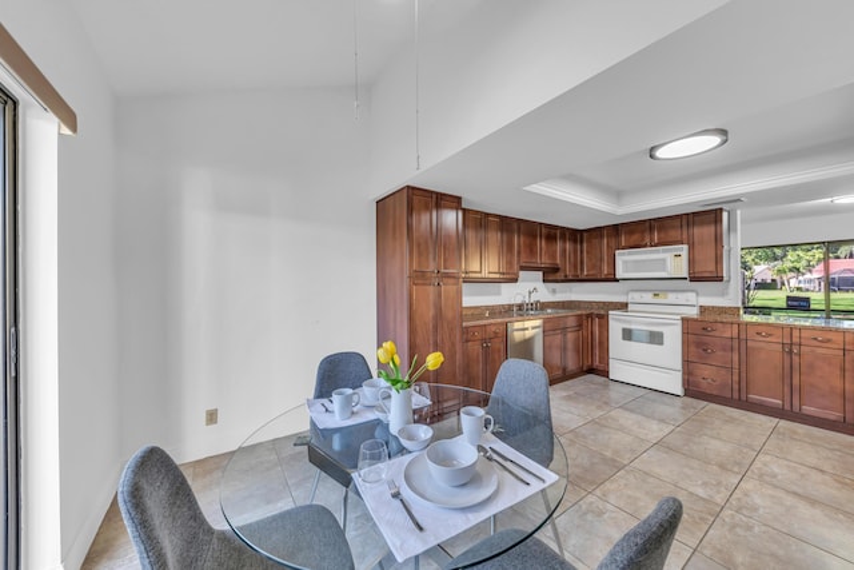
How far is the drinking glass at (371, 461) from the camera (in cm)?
111.4
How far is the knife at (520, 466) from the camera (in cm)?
116.8
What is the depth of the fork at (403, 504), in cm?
99.1
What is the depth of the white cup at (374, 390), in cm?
171.0
